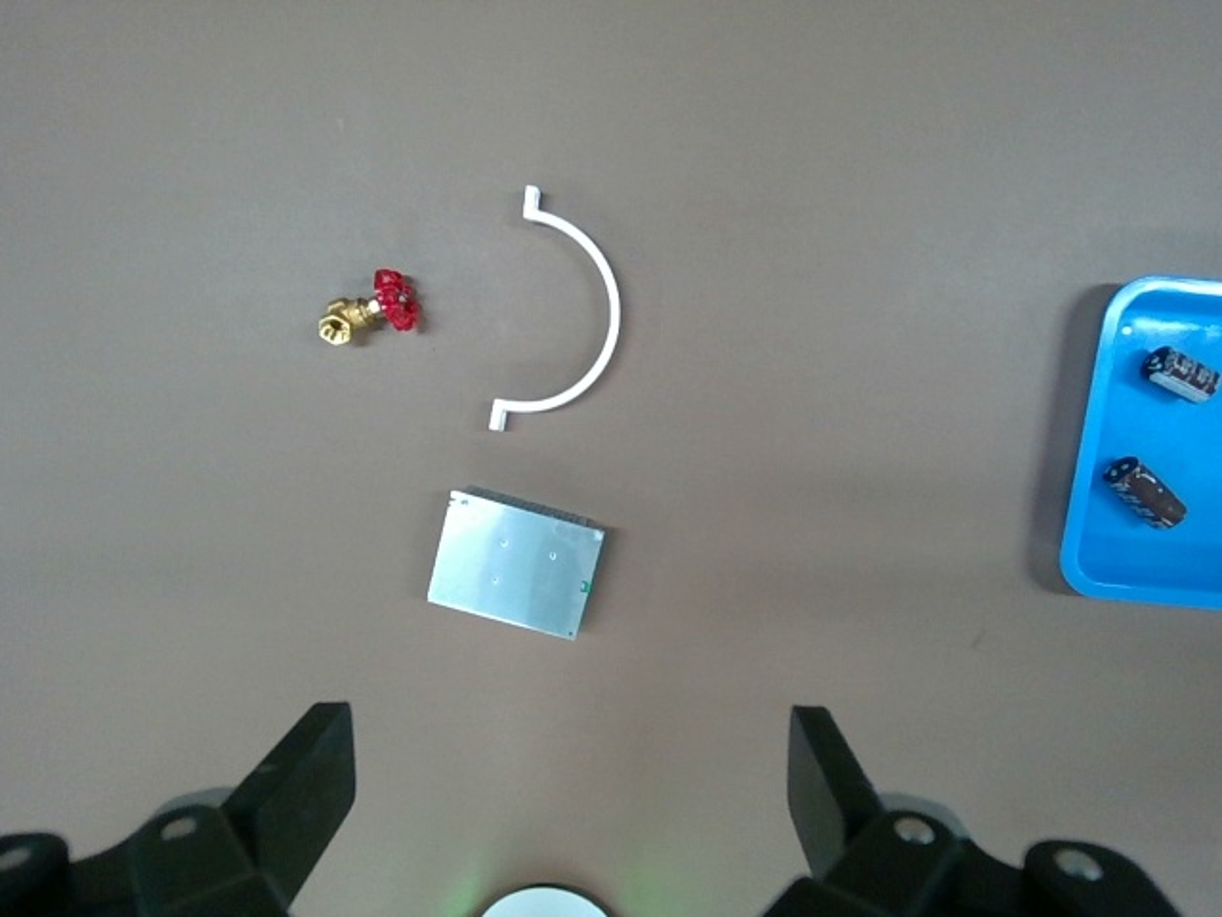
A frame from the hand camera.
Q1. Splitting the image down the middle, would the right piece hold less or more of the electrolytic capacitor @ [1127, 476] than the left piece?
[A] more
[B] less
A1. A

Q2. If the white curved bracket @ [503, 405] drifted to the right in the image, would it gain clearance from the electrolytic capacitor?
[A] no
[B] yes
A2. A

